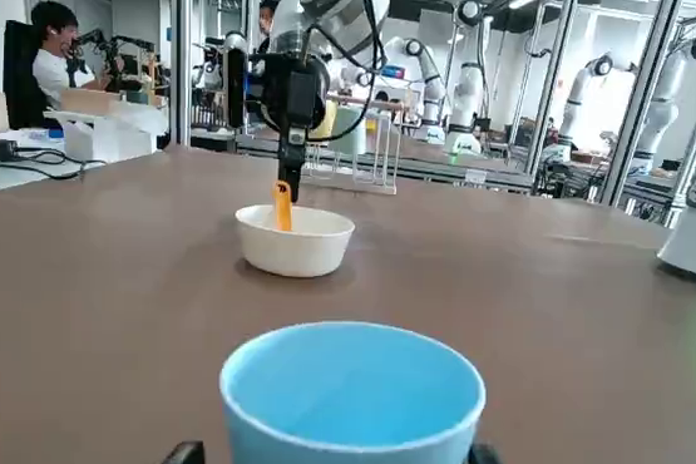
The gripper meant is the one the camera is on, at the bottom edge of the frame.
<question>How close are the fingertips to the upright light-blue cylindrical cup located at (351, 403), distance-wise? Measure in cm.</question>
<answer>2.6 centimetres</answer>
